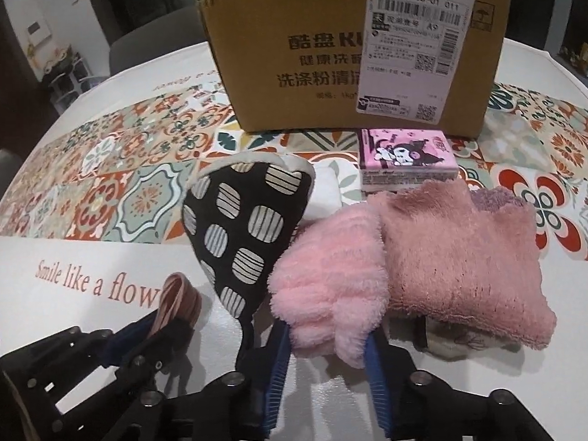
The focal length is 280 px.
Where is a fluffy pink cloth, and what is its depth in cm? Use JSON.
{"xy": [327, 283], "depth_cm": 11.3}
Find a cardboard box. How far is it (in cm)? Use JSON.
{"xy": [271, 27], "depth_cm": 15.4}
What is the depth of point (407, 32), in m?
0.147
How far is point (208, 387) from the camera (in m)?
0.072
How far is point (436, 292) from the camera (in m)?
0.120
